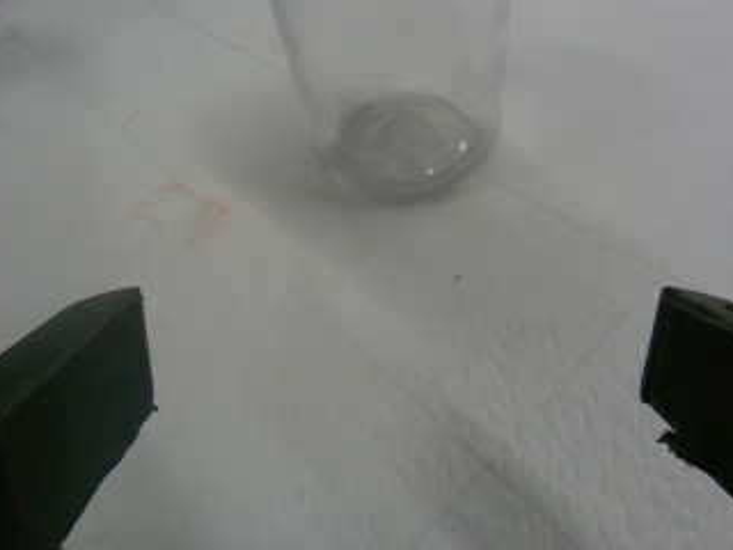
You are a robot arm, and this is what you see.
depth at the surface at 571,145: 21.7 cm
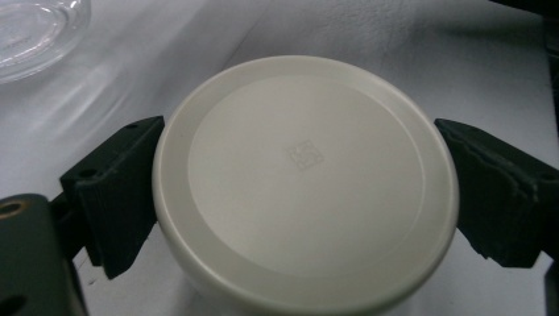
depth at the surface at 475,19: 22.6 cm
